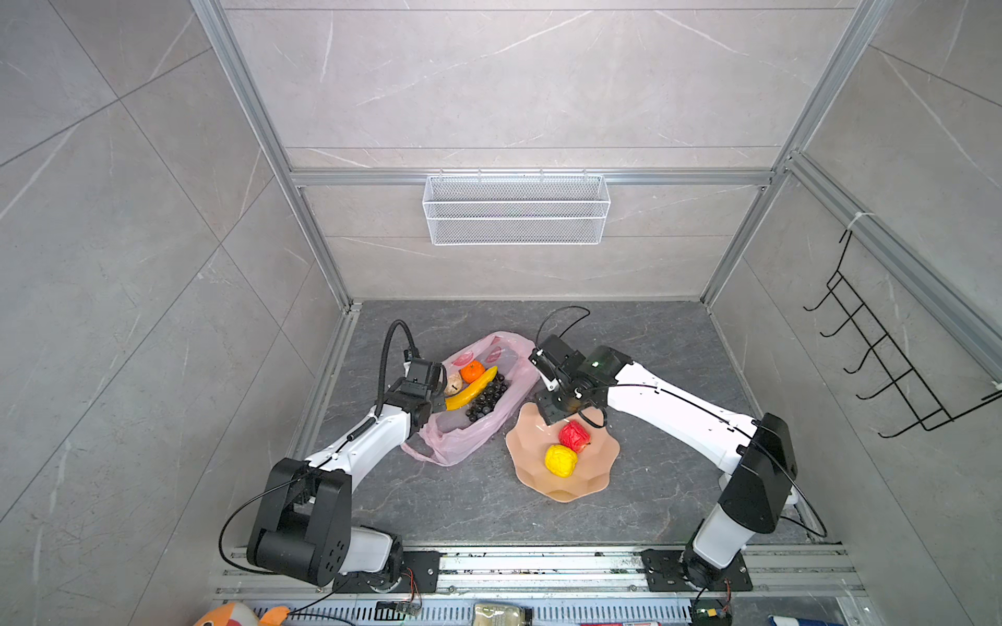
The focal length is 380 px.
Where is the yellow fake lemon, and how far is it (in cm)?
(559, 458), 83.8 cm
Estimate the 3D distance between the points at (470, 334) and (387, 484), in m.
0.470
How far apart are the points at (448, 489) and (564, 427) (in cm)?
29.9
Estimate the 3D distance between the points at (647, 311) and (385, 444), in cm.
92.8
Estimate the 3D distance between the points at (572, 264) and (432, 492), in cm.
74.8
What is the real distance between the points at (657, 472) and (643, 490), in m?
0.063
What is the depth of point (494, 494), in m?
0.849
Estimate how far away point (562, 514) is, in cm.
82.3
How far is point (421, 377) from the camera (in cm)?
70.3
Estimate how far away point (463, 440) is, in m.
0.868
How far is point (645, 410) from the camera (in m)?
0.527
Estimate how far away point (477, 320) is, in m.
1.185
